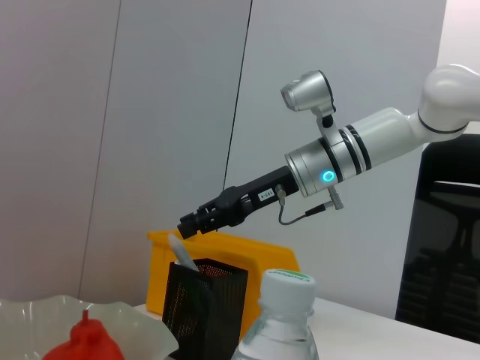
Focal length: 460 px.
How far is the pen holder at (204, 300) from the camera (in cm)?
55.3
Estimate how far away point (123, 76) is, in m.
0.687
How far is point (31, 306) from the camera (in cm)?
50.2
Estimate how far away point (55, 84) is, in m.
0.582
